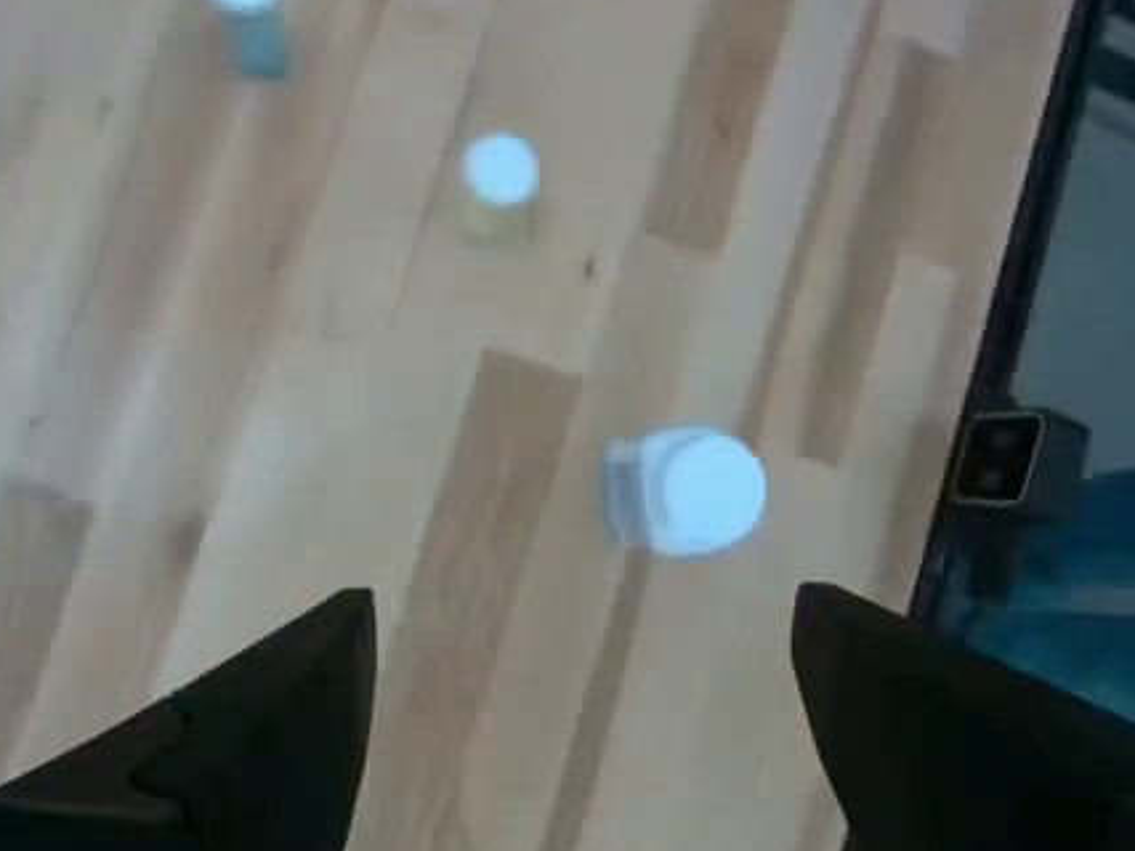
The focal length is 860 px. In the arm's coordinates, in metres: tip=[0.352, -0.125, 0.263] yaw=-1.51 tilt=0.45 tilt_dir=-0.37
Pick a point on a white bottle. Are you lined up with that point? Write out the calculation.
White bottle: pixel (684, 472)
Spot straight below the gripper: (411, 557)
Gap right in the image ≈ 0.090 m
Gap up in the image ≈ 0.032 m
Image right, in the arm's axes = (cos(yaw), sin(yaw)) = (cos(-1.51), sin(-1.51)) = (0.061, -0.998)
Image up, in the arm's axes = (-sin(yaw), cos(yaw)) = (0.998, 0.061)
Move = gap right × image right + gap up × image up = 0.090 × (0.061, -0.998) + 0.032 × (0.998, 0.061) = (0.037, -0.088) m
Goal = tip + move = (0.352, -0.125) + (0.037, -0.088) = (0.389, -0.213) m
Length of the move = √(0.037² + (-0.088)²) = 0.095 m
Lined up (within 0.02 m)? 0.095 ≥ 0.02, so no
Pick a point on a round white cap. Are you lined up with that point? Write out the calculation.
Round white cap: pixel (501, 160)
Spot straight below the gripper: (411, 557)
Gap right in the image ≈ 0.028 m
Gap up in the image ≈ 0.149 m
Image right, in the arm's axes = (cos(yaw), sin(yaw)) = (cos(-1.51), sin(-1.51)) = (0.061, -0.998)
Image up, in the arm's axes = (-sin(yaw), cos(yaw)) = (0.998, 0.061)
Move = gap right × image right + gap up × image up = 0.028 × (0.061, -0.998) + 0.149 × (0.998, 0.061) = (0.150, -0.019) m
Goal = tip + move = (0.352, -0.125) + (0.150, -0.019) = (0.502, -0.144) m
Length of the move = √(0.150² + (-0.019)²) = 0.151 m
Lined up (within 0.02 m)? 0.151 ≥ 0.02, so no
